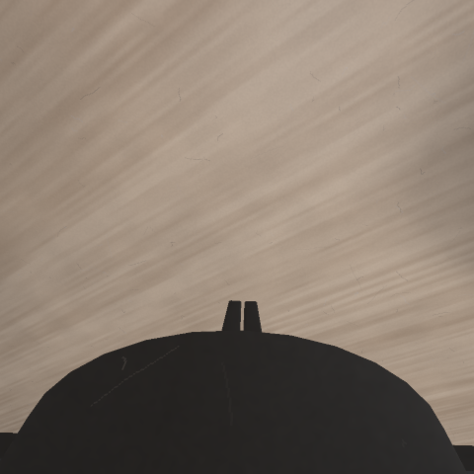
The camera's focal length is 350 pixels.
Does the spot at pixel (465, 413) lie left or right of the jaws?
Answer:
Pretty sure it's right.
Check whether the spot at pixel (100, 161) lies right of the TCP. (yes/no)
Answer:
no
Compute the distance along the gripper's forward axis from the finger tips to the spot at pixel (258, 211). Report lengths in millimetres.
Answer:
56 mm forward.
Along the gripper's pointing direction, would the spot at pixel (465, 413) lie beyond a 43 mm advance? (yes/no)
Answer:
yes
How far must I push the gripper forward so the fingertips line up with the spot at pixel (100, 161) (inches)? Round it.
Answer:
Roughly 2 in.
